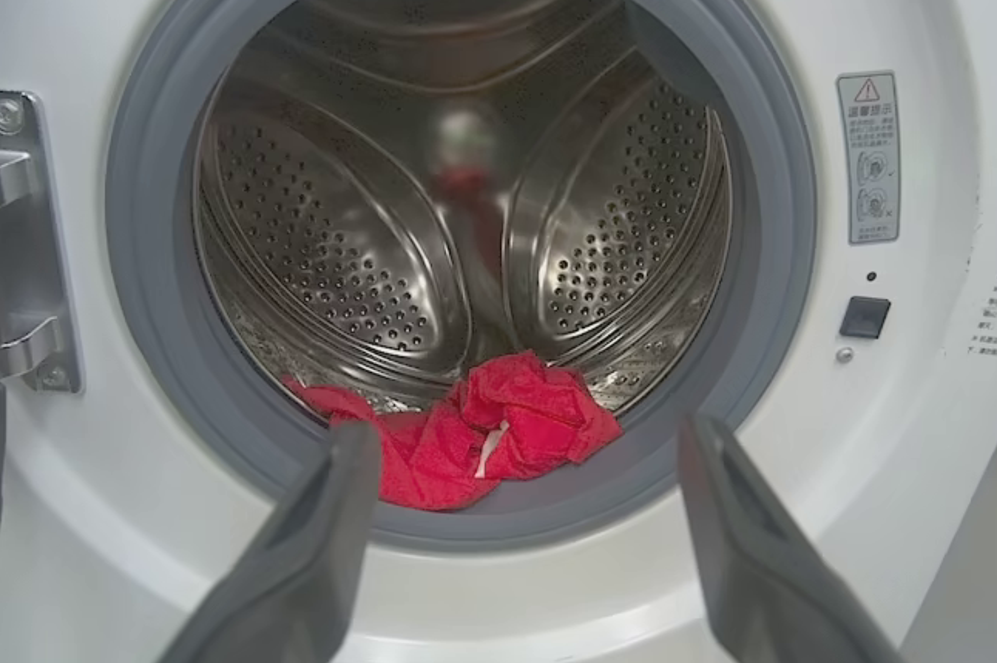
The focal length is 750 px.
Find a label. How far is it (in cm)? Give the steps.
Pixel: (866, 90)
Opposite edges: (866, 72), (879, 241)
Apparent span = √((879 - 866)² + (241 - 72)²) = 169 px
Actual span ≈ 8.0 cm
Depth = focal length · actual span / apparent span = 750 · 8.0 / 169 = 35.5 cm
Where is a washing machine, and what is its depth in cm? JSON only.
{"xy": [289, 82], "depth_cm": 63.8}
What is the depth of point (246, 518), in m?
0.406
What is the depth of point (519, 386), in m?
0.468
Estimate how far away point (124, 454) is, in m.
0.381
